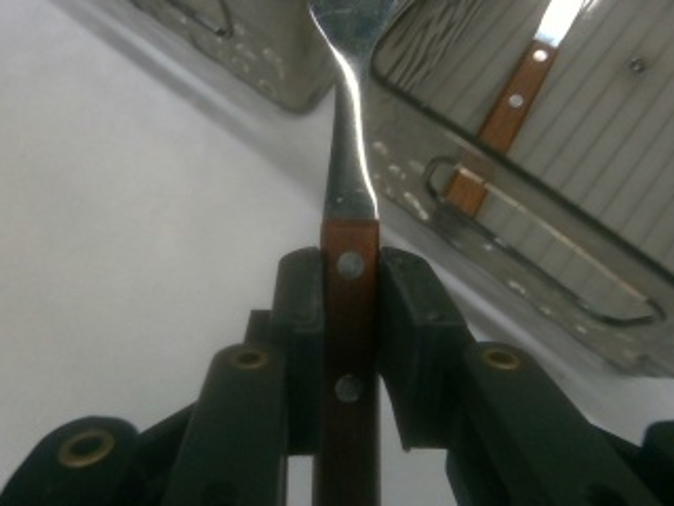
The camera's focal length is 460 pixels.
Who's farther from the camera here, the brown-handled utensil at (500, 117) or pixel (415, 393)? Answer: brown-handled utensil at (500, 117)
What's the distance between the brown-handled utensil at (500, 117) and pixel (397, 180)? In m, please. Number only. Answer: 0.068
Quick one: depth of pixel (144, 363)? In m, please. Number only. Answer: 0.187
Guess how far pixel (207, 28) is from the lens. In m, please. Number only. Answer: 0.192
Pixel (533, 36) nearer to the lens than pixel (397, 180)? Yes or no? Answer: no
